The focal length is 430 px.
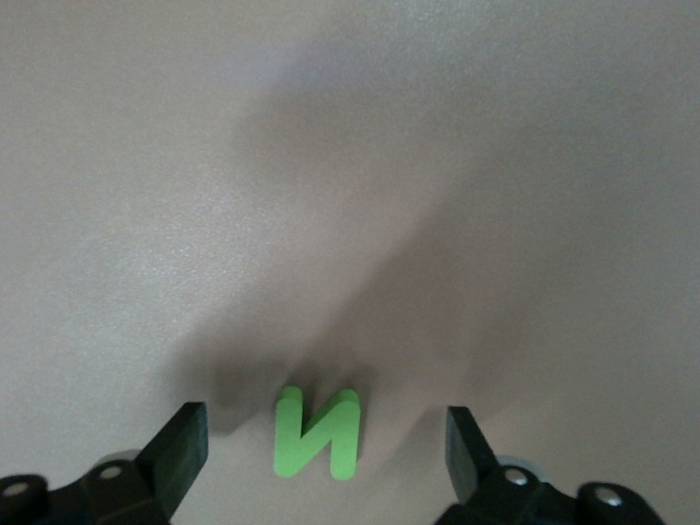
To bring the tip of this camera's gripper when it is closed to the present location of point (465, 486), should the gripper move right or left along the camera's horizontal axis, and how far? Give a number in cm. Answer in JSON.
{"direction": "right", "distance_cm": 4.3}

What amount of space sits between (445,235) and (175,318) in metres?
0.098

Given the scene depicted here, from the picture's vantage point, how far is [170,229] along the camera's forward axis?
5.57 inches

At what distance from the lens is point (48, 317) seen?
145 millimetres

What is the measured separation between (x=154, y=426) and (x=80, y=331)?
0.043 m

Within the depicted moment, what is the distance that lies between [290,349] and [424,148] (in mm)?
83

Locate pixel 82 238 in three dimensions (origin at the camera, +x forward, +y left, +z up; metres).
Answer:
(0.141, 0.091, 0.010)

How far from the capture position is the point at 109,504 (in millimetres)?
90

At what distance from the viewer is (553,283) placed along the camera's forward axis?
15.1cm

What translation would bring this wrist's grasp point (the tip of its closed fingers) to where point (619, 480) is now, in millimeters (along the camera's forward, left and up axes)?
(3, -116, -23)

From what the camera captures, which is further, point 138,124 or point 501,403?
point 501,403

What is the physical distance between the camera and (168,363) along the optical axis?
150 mm

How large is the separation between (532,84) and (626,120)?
0.035 m

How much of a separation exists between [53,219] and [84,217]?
0.010 meters

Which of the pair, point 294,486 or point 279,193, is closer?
point 279,193

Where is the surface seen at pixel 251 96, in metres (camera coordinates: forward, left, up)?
(0.135, 0.033, 0.055)

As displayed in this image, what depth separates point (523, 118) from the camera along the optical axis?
0.140 metres

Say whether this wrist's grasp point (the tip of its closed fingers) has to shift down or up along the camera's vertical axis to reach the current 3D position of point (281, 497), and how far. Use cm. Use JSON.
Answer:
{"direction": "down", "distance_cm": 2.6}

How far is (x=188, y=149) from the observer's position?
0.137 m

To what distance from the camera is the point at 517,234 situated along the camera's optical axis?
14.7 centimetres

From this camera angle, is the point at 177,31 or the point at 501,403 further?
the point at 501,403

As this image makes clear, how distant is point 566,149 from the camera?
0.142 metres

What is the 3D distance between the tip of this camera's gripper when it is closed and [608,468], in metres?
0.112

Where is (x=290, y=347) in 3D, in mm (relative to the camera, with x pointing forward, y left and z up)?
(151, 22, -28)

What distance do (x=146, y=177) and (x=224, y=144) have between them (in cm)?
2.8
